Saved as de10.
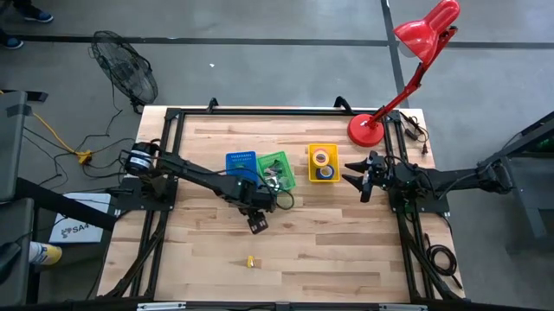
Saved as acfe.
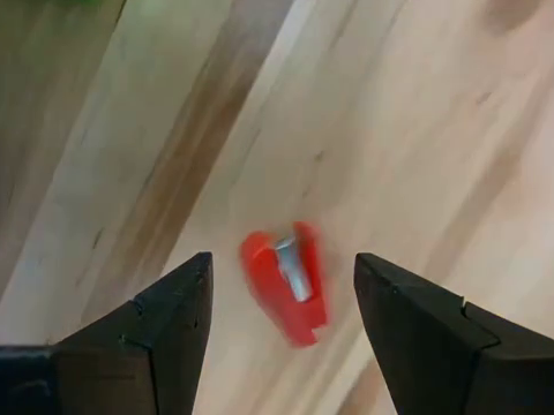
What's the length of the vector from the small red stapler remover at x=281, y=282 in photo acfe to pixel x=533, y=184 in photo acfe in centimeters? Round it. 11
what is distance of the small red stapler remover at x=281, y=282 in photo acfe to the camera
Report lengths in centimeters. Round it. 12
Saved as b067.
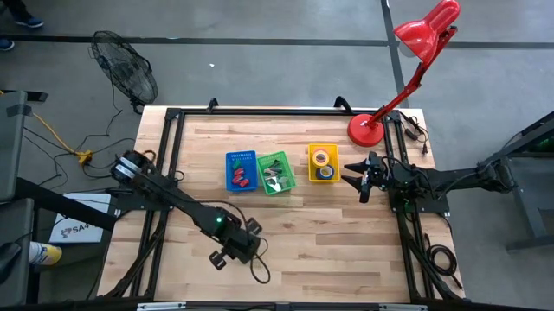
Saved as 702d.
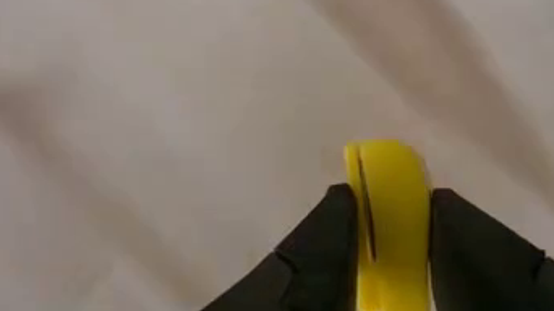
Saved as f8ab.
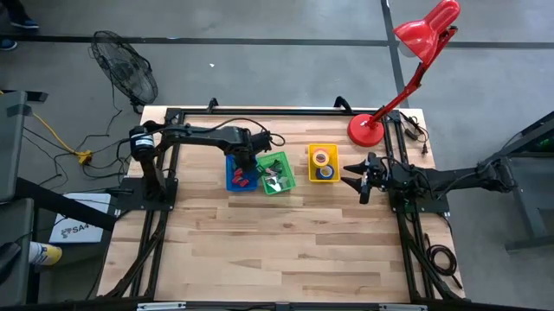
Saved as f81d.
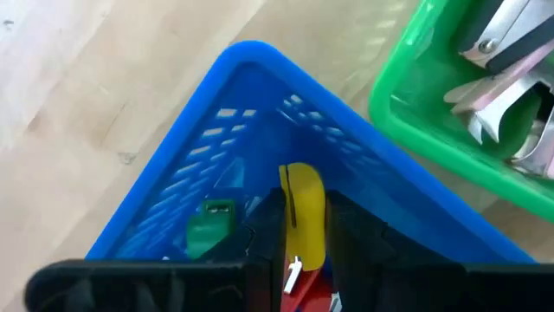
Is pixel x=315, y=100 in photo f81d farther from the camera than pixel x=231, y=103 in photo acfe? no
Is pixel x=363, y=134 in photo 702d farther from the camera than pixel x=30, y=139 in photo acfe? yes
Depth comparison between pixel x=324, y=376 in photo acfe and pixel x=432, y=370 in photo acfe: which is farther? pixel x=324, y=376 in photo acfe
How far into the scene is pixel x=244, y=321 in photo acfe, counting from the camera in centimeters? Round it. 14
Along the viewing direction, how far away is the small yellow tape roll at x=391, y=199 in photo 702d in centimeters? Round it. 10
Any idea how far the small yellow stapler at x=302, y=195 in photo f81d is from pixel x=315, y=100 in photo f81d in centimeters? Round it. 4
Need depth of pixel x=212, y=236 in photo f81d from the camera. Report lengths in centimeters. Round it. 12
